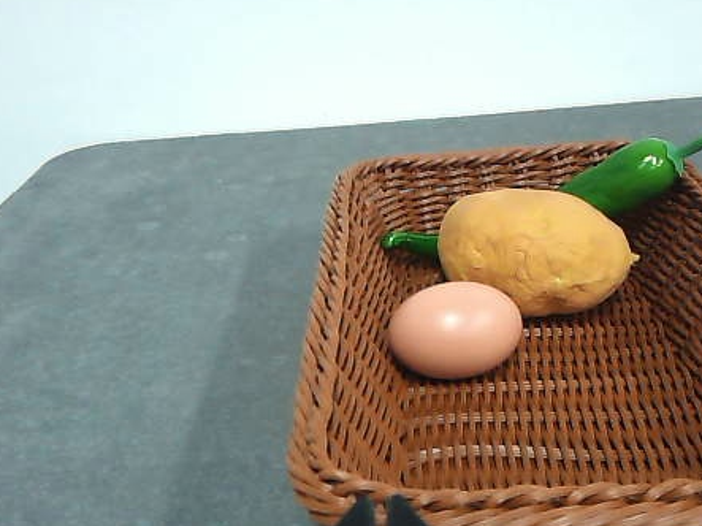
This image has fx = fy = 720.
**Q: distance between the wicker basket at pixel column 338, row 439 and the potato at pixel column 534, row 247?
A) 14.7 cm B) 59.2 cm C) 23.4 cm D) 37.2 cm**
A

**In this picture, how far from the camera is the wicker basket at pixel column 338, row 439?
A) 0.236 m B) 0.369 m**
A

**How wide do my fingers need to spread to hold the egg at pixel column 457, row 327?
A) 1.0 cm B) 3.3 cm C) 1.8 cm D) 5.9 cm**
D

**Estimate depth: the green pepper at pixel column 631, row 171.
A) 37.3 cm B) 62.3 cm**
A

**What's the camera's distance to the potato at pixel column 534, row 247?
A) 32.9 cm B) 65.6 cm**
A

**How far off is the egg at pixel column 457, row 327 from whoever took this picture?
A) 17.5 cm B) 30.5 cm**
B

